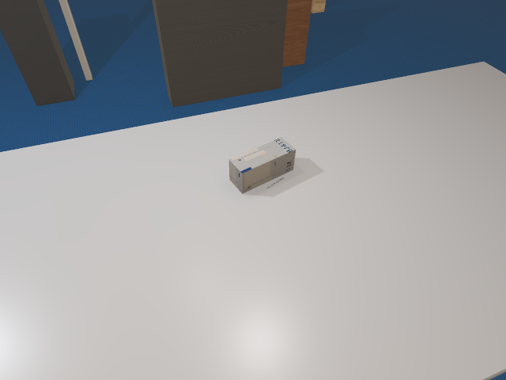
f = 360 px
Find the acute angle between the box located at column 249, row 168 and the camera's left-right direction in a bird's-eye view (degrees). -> 34 degrees
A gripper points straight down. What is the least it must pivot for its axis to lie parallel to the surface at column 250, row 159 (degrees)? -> 90 degrees
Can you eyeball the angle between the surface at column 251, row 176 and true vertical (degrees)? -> 0 degrees
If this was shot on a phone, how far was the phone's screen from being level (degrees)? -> 44 degrees
